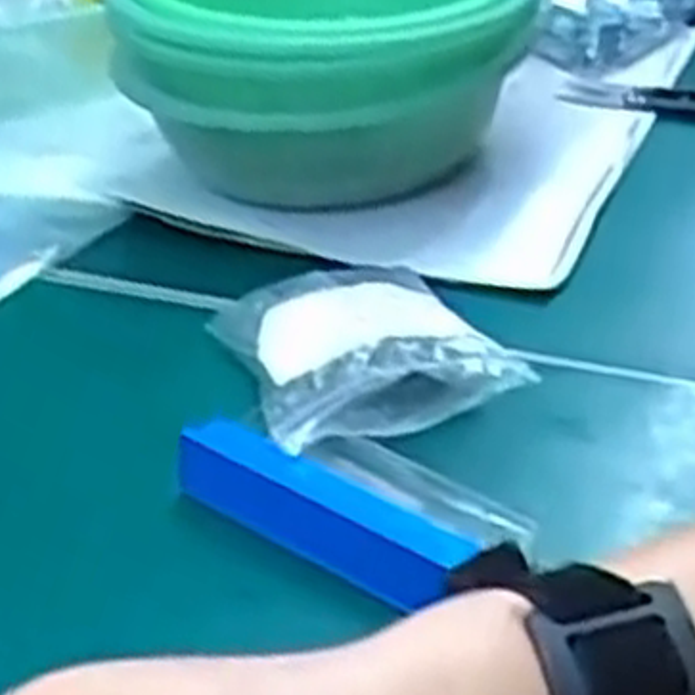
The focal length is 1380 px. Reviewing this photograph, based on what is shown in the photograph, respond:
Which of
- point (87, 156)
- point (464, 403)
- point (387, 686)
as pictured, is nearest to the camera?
point (387, 686)

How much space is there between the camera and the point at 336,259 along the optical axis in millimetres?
568

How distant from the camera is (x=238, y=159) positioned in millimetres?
594

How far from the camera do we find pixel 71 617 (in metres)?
0.439

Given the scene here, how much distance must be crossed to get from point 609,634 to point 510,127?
0.403 meters

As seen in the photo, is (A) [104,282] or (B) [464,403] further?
(A) [104,282]

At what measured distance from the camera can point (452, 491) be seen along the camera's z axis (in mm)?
428

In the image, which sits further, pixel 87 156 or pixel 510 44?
pixel 87 156

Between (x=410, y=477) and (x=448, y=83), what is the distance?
19.0 centimetres

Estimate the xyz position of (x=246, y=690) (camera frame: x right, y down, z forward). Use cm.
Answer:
(-1.9, 6.6, 27.3)

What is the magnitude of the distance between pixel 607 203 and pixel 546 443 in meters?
0.184

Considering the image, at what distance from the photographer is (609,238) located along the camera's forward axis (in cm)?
57.4

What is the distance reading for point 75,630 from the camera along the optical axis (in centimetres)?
43.6

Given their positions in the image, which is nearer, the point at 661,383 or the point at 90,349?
the point at 661,383

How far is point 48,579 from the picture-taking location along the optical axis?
0.448 m

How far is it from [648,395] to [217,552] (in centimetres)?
15.5

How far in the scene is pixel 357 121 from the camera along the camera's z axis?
55.3cm

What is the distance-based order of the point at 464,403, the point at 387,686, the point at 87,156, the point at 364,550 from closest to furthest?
the point at 387,686
the point at 364,550
the point at 464,403
the point at 87,156

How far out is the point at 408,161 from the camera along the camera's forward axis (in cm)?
58.6

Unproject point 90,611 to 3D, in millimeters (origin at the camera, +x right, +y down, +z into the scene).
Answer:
(-79, 82, 439)

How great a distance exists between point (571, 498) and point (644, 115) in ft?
0.942

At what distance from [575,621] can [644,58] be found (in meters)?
0.490

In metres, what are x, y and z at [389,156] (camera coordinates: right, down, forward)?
(0.018, -0.081, 0.578)
